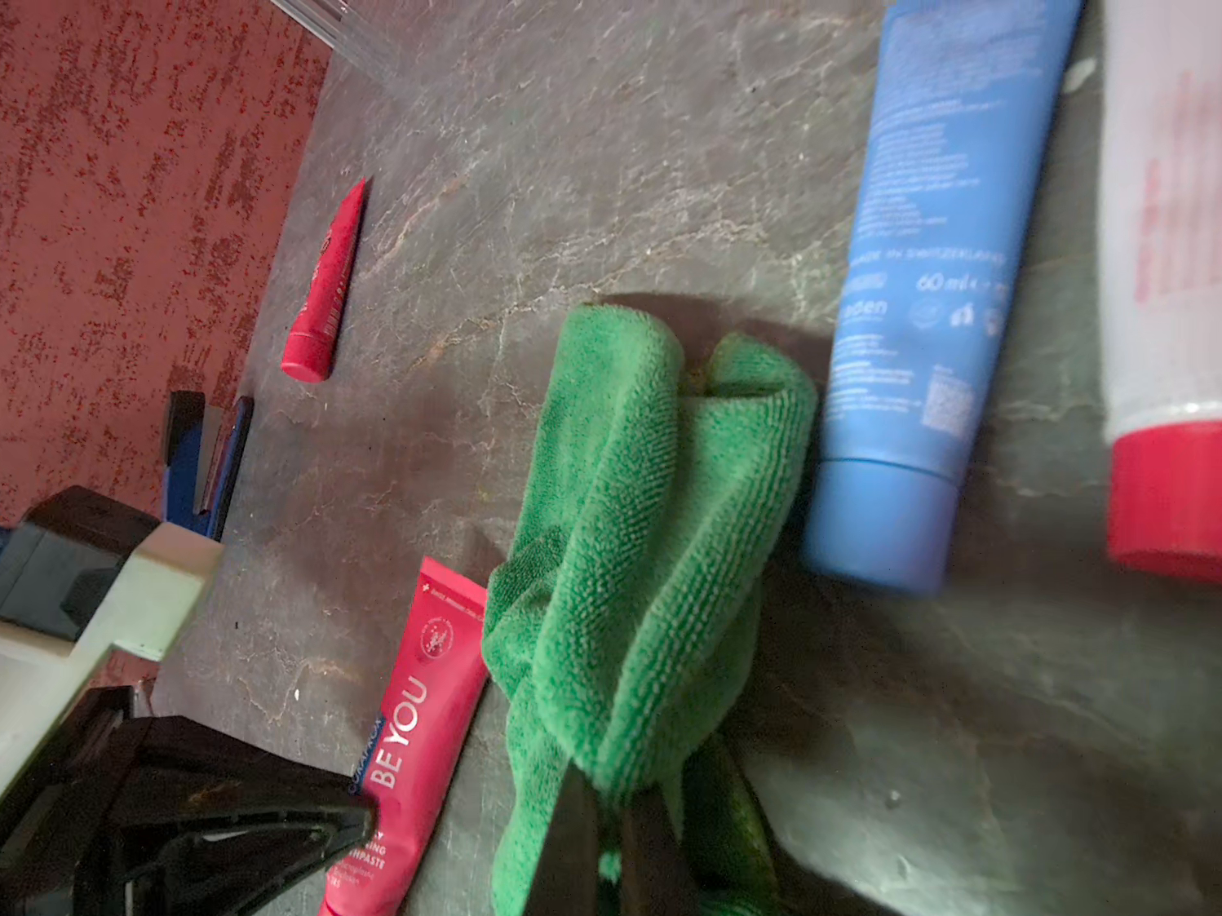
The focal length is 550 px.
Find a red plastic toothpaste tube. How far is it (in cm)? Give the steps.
Location: (309, 348)
Opposite edges: (303, 380), (340, 206)
Size in pixels = sqrt((340 - 303)^2 + (380 - 206)^2) = 178 px
True size: about 13.6 cm
Distance = focal length * true size / size in pixels = 550 * 13.6 / 178 = 42.0 cm
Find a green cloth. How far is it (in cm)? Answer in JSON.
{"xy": [668, 457], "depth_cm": 12.7}
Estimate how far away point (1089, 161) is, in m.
0.122
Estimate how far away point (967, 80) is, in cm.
12.8
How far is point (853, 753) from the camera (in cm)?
13.0
